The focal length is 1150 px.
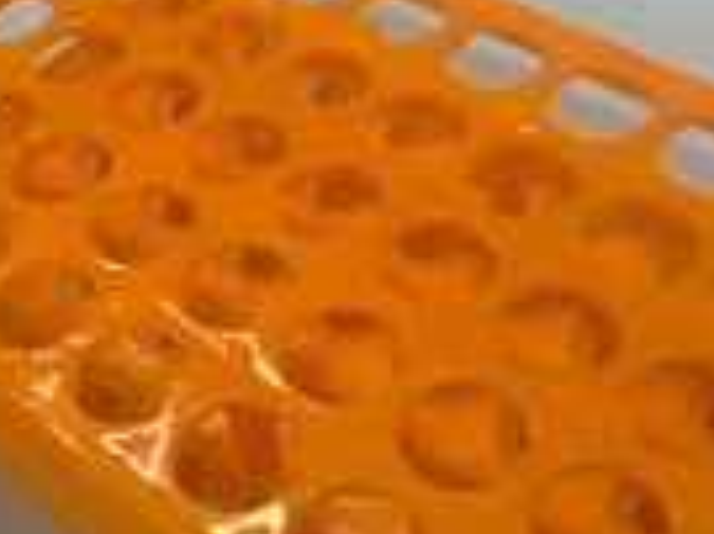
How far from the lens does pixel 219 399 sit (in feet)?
0.55

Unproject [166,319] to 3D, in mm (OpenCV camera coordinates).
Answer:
(-30, 8, 179)

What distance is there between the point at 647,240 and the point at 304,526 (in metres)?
0.07

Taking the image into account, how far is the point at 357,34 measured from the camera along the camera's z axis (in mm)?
219

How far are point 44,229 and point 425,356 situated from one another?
7.0 cm

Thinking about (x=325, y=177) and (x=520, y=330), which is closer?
(x=520, y=330)

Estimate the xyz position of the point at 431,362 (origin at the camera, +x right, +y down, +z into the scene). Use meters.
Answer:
(0.011, 0.014, 0.169)

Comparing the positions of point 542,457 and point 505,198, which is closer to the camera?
point 542,457

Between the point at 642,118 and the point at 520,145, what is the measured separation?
35mm

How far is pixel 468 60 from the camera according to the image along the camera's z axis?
23.7 cm

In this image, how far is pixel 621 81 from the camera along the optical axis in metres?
0.21

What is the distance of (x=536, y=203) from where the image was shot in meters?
0.20

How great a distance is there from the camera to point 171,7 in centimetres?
24.2

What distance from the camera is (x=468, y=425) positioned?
0.542 ft

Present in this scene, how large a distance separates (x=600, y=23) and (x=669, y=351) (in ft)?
0.48

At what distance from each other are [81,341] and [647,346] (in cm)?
8.5

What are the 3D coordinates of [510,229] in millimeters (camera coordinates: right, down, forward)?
(24, -6, 184)

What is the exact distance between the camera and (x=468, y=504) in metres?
0.15

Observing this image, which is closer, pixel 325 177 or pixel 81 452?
pixel 81 452

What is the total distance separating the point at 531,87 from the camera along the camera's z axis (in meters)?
0.20
